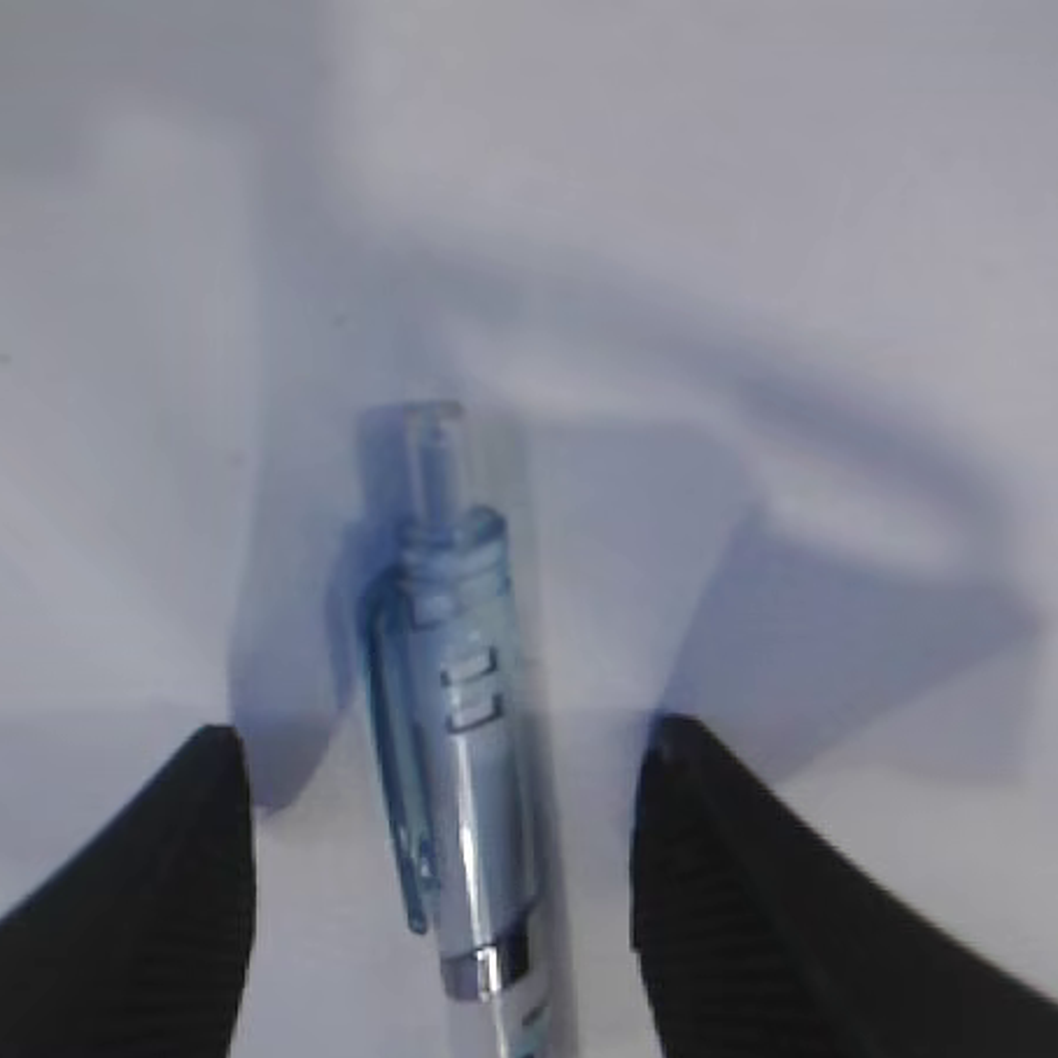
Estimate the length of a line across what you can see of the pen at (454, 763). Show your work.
Physical size ≈ 1.5 cm
Endpoints: (381, 769), (528, 757)
Apparent size = √((528 - 381)² + (769 - 757)²) = 147 px
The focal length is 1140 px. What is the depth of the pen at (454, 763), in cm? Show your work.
Depth = focal length × physical size / apparent size = 1140 × 1.5 / 147 = 11.6 cm
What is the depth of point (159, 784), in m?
0.101
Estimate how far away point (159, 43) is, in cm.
10.0
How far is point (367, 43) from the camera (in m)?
0.097
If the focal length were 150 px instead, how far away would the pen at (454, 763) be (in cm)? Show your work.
Depth = focal length × physical size / apparent size = 150 × 1.5 / 147 = 1.5 cm
